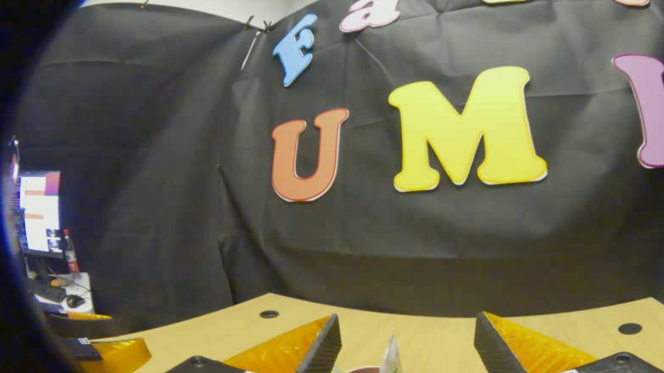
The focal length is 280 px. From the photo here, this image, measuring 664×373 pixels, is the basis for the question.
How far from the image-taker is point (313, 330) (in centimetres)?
13.0

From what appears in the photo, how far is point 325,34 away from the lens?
38.52 inches

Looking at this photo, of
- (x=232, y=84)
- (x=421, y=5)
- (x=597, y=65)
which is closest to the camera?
(x=597, y=65)

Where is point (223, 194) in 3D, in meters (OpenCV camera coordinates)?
(-0.483, 0.031, 1.124)

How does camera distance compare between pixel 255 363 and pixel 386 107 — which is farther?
pixel 386 107

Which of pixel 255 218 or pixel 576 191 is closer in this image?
pixel 576 191

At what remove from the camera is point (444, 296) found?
0.560 metres

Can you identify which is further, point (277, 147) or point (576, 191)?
point (277, 147)

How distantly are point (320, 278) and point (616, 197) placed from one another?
0.816 meters

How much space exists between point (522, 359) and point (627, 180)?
1.901ft

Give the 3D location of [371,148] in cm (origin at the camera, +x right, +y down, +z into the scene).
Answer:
(10.8, -12.1, 74.8)

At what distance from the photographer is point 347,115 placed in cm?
83.0

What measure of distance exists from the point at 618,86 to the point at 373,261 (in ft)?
2.637

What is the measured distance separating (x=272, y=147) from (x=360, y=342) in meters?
0.807

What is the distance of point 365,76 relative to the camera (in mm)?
815

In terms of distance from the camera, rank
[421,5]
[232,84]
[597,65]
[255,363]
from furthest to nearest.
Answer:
1. [232,84]
2. [421,5]
3. [597,65]
4. [255,363]

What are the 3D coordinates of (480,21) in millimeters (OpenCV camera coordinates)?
(388, -577, 581)

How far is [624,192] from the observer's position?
31.0 cm

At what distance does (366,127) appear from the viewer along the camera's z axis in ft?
2.546

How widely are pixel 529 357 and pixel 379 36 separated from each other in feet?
3.264

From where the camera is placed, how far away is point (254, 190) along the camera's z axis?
1025 millimetres

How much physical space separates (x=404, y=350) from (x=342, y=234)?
0.393 m

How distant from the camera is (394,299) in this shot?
0.633 m
